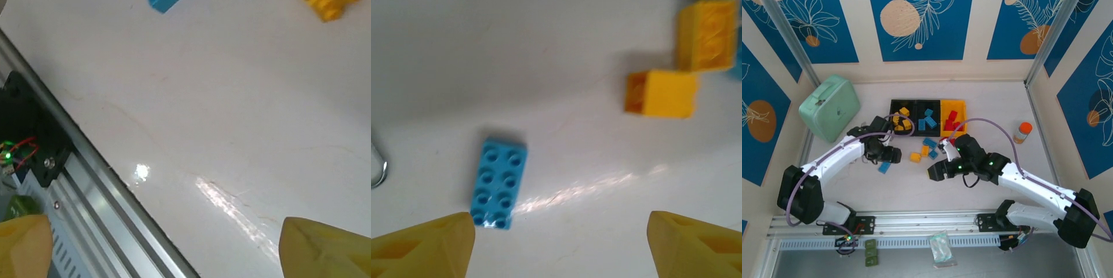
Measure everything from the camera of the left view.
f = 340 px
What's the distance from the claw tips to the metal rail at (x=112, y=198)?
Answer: 26.0 cm
